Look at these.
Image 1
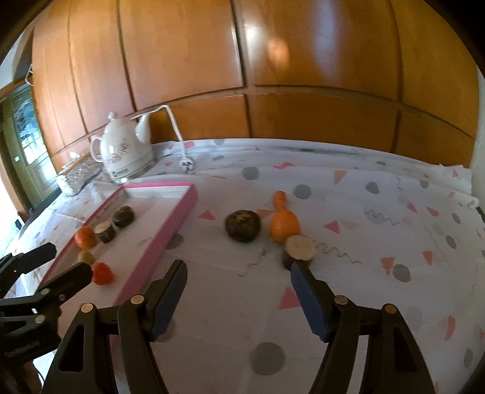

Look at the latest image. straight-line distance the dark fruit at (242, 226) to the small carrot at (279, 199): 7.9 cm.
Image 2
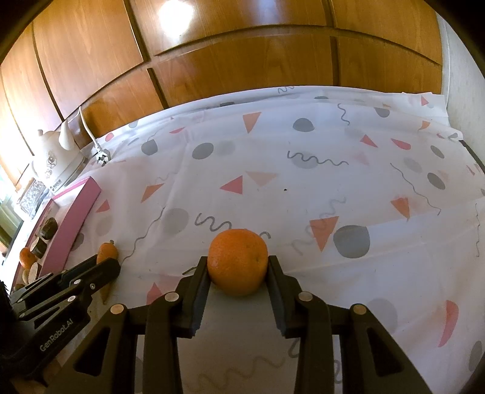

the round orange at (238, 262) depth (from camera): 9.8 cm.
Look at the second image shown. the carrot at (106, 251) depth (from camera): 14.0 cm.
